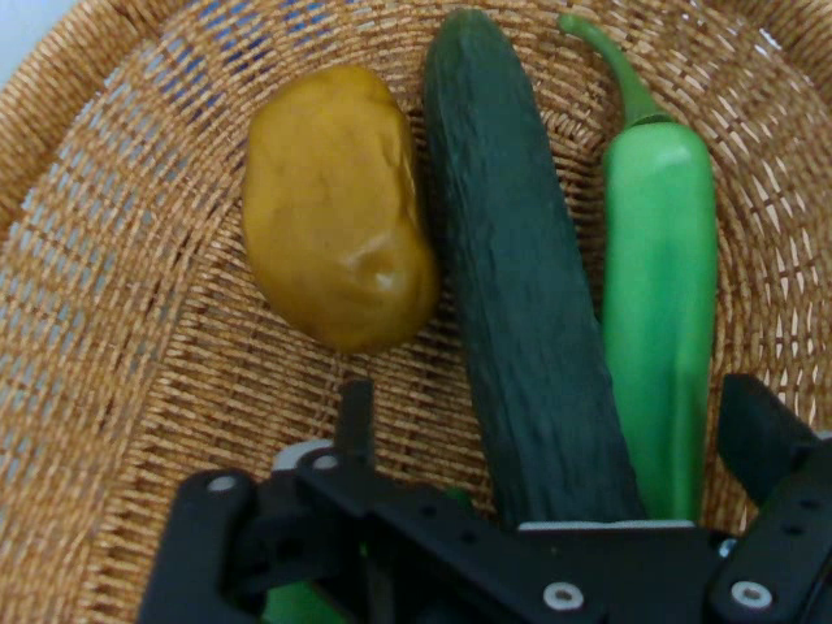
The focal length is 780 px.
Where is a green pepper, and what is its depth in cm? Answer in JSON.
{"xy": [662, 299], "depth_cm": 22.4}
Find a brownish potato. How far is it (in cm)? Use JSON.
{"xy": [339, 207], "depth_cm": 23.7}
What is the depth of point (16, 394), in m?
0.26
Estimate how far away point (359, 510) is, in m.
0.12
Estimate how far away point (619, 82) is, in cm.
26.5
